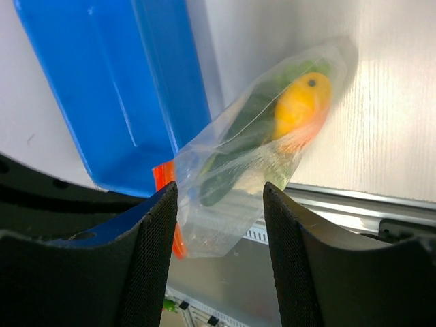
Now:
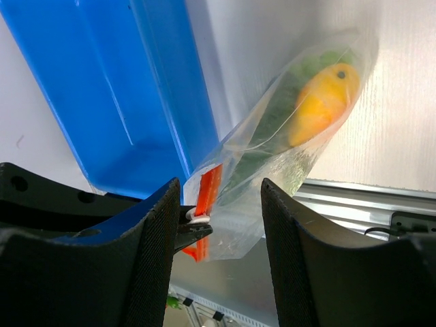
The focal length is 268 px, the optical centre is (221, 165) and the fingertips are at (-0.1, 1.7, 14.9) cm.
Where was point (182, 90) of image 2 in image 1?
[181, 93]
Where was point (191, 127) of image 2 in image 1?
[188, 130]
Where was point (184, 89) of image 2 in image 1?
[182, 93]
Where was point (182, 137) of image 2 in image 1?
[178, 139]
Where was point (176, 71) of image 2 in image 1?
[175, 75]
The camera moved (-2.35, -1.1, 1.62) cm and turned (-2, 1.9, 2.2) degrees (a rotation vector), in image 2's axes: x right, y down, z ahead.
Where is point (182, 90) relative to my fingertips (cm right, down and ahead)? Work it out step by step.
In image 1: (181, 93)
Lens distortion: small
Corrected for the turn = (181, 93) rotated by (2, -1.9, -2.2) degrees = (168, 84)
Shift in x = 168 - 182 = -14 px
Pixels from centre = 168 - 221 = -53 px
Depth = (focal length × move right - pixels from centre × move ahead) / shift = (268 × (-2.35) - (-53) × 1.62) / (-14) = (-629.8 - (-85.86)) / (-14) = -543.94 / (-14) = 38.9 cm
Right of the camera = (x - centre x) × depth / focal length = (182 - 221) × 38.9 / 268 = -5.7 cm
Down from the camera = (y - centre y) × depth / focal length = (90 - 165) × 38.9 / 268 = -10.9 cm
Offset = (right, down, depth) - fingertips = (-5.7, -10.9, 38.9) - (-0.1, 1.7, 14.9) = (-5.6, -12.6, 24.0) cm
Would the fingertips close on that exact spot? no
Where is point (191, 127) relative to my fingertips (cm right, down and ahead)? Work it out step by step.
In image 1: (188, 130)
Lens distortion: small
Corrected for the turn = (188, 130) rotated by (2, -1.9, -2.2) degrees = (177, 122)
Shift in x = 177 - 191 = -14 px
Pixels from centre = 177 - 221 = -44 px
Depth = (focal length × move right - pixels from centre × move ahead) / shift = (268 × (-2.35) - (-44) × 1.62) / (-14) = (-629.8 - (-71.28)) / (-14) = -558.52 / (-14) = 39.9 cm
Right of the camera = (x - centre x) × depth / focal length = (191 - 221) × 39.9 / 268 = -4.5 cm
Down from the camera = (y - centre y) × depth / focal length = (127 - 165) × 39.9 / 268 = -5.7 cm
Offset = (right, down, depth) - fingertips = (-4.5, -5.7, 39.9) - (-0.1, 1.7, 14.9) = (-4.4, -7.4, 25.0) cm
Would the fingertips close on that exact spot? no
